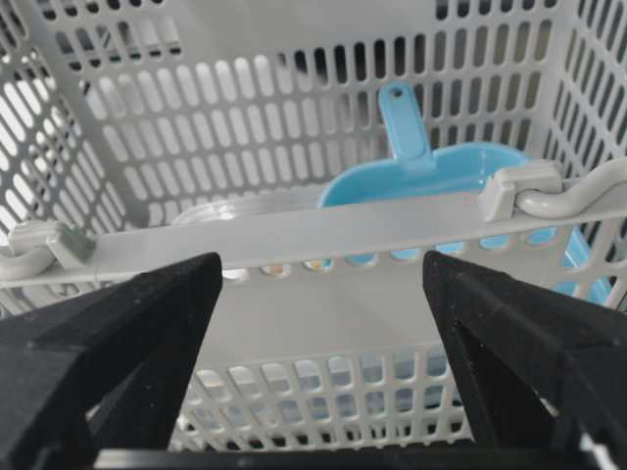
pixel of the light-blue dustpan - (441, 176)
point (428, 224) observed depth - 19.2 cm
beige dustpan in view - No
